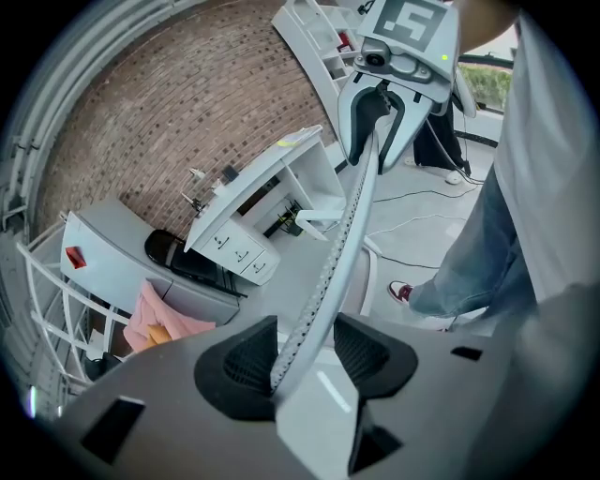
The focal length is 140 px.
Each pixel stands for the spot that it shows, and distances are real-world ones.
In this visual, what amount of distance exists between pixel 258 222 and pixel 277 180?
0.493 m

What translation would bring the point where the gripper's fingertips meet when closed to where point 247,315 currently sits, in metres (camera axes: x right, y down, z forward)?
(-0.540, 0.651, 1.093)

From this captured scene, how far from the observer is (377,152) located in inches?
5.25

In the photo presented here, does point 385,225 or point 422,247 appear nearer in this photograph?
point 422,247

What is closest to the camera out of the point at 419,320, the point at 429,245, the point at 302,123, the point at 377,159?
the point at 377,159

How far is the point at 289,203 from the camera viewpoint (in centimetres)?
158.2

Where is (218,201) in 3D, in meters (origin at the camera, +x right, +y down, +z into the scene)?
(-0.645, -0.310, 0.970)

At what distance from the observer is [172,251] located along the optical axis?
919 millimetres

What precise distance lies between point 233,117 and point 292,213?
3.743 ft

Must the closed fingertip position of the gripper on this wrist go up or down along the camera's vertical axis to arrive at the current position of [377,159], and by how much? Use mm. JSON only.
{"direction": "up", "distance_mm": 141}

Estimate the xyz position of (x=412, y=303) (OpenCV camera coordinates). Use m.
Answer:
(0.523, 0.295, 0.543)

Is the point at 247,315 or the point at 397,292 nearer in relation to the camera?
the point at 397,292

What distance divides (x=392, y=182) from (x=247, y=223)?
1.474 meters

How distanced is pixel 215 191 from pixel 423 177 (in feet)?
6.092

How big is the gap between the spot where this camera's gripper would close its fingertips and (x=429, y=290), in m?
0.636

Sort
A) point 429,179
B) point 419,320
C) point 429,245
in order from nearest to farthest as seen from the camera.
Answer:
point 419,320 < point 429,245 < point 429,179

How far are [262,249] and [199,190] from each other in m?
0.829

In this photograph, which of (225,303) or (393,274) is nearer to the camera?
(393,274)

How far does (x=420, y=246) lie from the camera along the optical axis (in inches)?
31.17

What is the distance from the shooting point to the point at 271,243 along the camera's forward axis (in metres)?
1.586

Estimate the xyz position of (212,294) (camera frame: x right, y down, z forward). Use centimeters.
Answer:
(-77.9, 46.0, 105.3)

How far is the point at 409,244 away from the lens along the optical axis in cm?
84.3

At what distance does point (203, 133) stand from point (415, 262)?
189.6 cm

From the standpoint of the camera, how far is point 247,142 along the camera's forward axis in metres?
1.119

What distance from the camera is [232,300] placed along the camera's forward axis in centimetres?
123.2

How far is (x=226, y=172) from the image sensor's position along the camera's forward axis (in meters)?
1.050

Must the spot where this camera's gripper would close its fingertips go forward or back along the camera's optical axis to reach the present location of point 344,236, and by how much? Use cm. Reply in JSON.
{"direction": "back", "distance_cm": 1.9}
